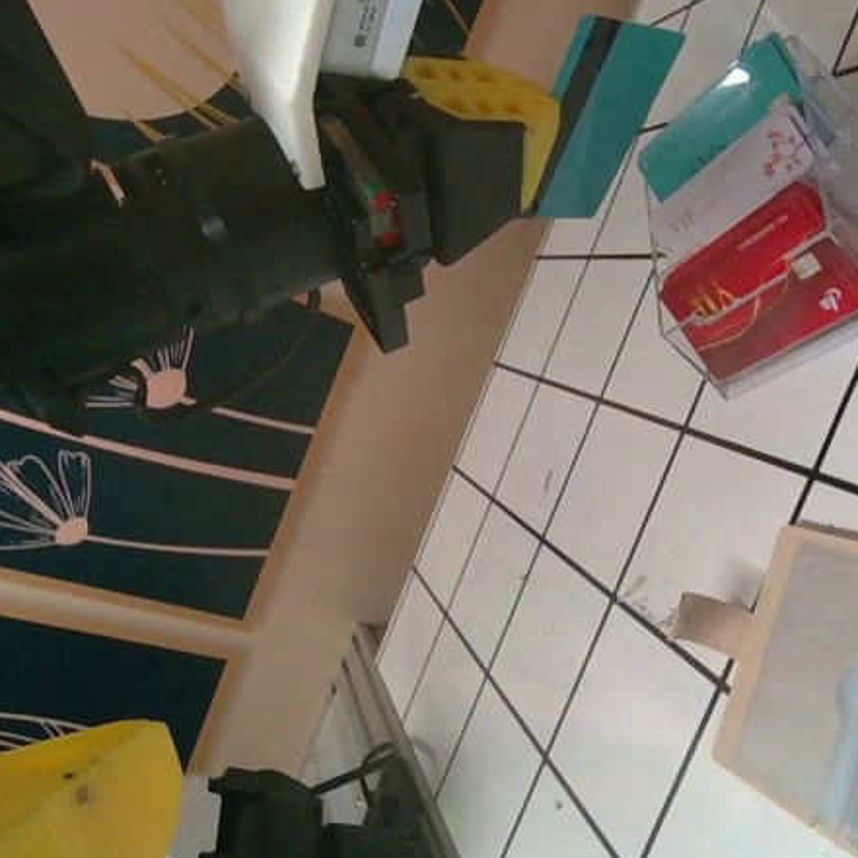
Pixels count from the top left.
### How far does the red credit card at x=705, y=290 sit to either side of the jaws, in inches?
right by 2.9 in

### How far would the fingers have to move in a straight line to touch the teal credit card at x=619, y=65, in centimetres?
26.7 cm

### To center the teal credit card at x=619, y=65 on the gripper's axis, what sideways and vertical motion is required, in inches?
right by 1.1 in, up by 3.2 in

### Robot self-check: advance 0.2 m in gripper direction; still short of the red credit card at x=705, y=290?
yep

